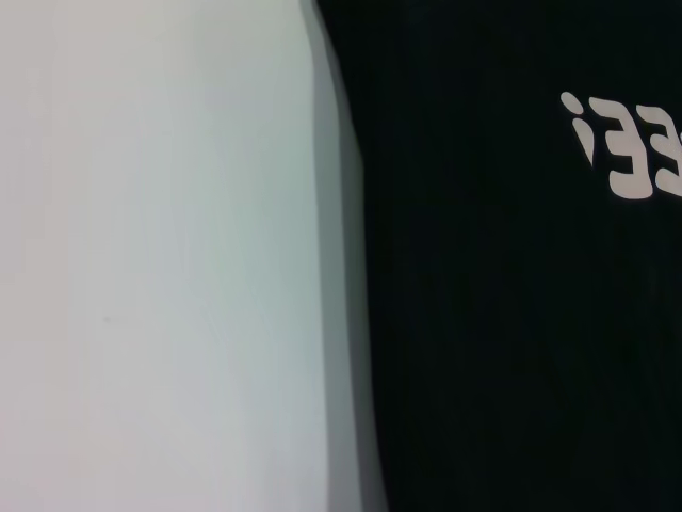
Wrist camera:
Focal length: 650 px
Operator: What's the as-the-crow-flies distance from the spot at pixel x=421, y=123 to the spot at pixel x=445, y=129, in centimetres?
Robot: 1.2 cm
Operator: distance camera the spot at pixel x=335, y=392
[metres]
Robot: 0.199 m
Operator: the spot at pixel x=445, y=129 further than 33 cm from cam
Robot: nope
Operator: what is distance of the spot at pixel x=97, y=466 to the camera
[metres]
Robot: 0.157 m
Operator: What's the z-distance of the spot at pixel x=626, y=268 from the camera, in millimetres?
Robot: 279 mm
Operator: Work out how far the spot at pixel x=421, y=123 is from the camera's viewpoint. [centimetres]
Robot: 24.2 cm
